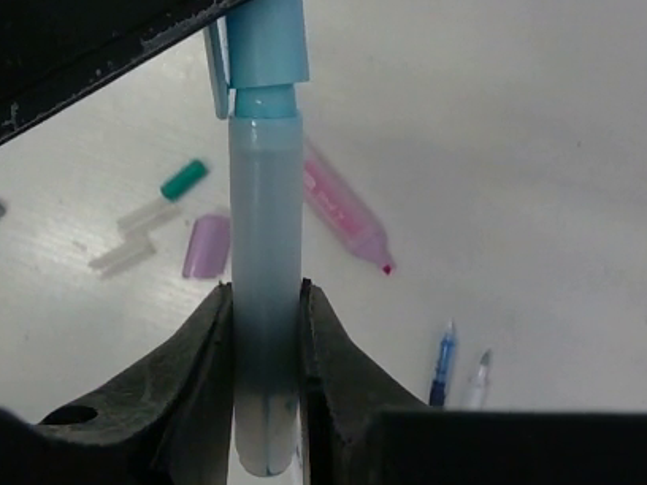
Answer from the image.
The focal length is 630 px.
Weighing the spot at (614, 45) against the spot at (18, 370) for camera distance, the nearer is the spot at (614, 45).
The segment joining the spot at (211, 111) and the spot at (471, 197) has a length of 170 millimetres.
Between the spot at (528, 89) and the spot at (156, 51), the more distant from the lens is the spot at (528, 89).
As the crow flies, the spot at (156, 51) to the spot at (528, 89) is 320 millimetres.
